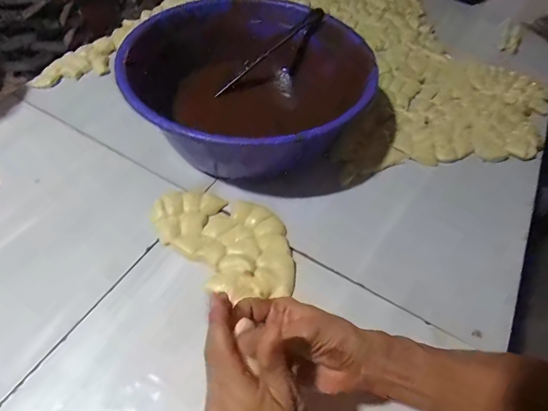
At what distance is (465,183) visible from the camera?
651 mm

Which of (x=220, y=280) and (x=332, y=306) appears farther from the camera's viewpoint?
(x=332, y=306)

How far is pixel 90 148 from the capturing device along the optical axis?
2.254ft

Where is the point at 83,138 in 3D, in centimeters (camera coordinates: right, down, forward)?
(-37.2, -13.2, 68.2)

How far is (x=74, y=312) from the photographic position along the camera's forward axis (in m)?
0.689

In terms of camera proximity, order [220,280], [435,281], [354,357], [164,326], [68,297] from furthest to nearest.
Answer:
[68,297], [435,281], [164,326], [220,280], [354,357]

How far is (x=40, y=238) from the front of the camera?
682mm

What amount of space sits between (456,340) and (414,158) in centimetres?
33.1

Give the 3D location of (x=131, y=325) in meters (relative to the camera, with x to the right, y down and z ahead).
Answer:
(-0.216, 0.181, 0.528)

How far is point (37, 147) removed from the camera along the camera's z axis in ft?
2.196

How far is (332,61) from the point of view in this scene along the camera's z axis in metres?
0.675

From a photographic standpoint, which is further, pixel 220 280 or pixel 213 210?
pixel 213 210

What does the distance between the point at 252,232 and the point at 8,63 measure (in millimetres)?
2192

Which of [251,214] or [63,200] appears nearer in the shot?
[251,214]

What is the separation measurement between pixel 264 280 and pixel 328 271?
104mm

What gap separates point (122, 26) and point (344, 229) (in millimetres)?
745

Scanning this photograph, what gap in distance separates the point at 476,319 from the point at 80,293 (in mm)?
740

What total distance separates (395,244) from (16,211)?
704 mm

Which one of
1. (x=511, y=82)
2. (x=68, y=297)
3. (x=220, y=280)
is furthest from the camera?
(x=511, y=82)

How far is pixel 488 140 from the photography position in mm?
701

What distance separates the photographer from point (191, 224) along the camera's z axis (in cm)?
54.7

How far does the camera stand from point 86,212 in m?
0.710

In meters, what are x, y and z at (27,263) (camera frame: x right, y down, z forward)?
(-0.469, 0.110, 0.666)
